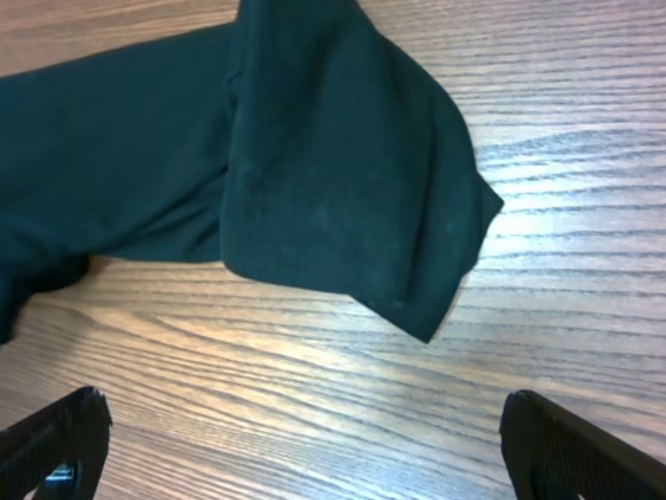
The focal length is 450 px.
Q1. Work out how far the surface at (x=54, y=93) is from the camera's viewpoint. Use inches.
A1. 11.3

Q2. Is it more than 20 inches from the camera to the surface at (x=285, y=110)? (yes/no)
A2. no

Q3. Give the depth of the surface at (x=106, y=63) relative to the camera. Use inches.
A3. 11.3

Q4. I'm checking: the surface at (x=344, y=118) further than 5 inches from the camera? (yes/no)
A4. yes

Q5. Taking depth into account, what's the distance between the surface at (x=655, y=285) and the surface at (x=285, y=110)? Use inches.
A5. 7.5

